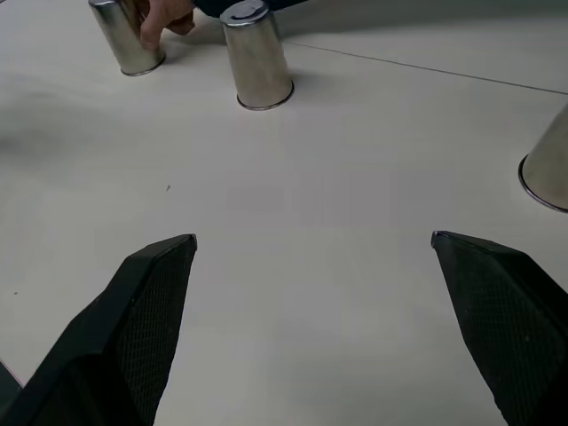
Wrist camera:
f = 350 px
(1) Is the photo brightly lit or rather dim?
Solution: The photo is rather dim, with soft grey light over the scene.
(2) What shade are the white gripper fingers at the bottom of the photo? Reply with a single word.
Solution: Black
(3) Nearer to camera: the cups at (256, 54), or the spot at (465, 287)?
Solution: The spot at (465, 287).
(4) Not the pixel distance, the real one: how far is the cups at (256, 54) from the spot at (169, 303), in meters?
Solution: ~0.274 m.
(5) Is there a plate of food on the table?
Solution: No, there is no plate of food on the table.
